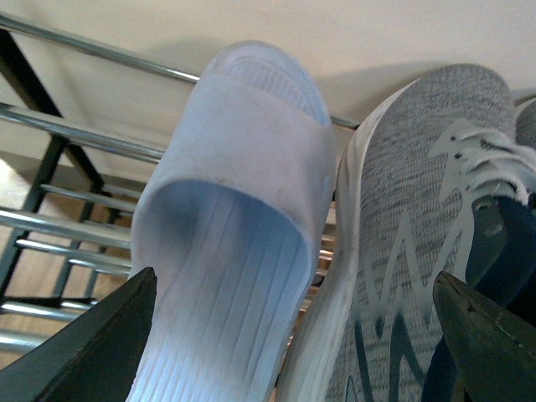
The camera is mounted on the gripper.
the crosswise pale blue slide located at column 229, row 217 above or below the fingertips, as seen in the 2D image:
Above.
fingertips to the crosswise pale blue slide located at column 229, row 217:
3 inches.
